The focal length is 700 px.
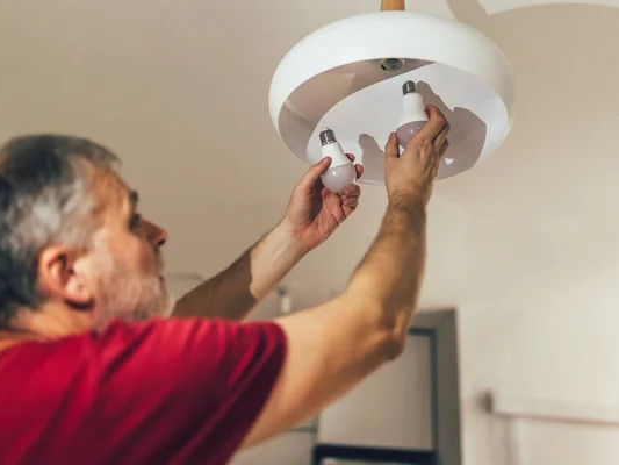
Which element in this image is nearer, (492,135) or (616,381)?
(492,135)

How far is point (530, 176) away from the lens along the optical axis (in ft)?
4.04

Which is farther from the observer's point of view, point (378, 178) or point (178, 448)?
point (378, 178)

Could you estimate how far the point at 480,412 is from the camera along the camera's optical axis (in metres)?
1.52

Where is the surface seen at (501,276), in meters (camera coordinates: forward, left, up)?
(1.54, -0.42, -0.10)

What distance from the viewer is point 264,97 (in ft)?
3.53

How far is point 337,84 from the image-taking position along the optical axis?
2.50ft

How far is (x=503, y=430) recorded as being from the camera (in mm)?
1503

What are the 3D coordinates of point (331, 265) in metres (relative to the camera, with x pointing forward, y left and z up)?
(1.58, -0.05, -0.07)

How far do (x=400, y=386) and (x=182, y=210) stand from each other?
0.69m

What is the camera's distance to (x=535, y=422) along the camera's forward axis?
4.89ft

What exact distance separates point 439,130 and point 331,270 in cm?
88

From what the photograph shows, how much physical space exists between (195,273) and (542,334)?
81 centimetres

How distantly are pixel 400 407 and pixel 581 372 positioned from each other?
1.40 feet

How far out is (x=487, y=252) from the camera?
4.85 feet

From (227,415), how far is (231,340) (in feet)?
0.20

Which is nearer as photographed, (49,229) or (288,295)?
(49,229)

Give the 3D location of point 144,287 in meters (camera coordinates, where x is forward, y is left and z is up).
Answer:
(0.70, 0.17, -0.06)

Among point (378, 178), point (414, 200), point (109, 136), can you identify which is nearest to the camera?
point (414, 200)

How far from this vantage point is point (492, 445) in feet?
4.91

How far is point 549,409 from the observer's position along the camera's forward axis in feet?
4.85

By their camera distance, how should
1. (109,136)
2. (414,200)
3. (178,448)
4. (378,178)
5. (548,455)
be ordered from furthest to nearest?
(548,455), (109,136), (378,178), (414,200), (178,448)

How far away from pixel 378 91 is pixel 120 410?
0.44 m
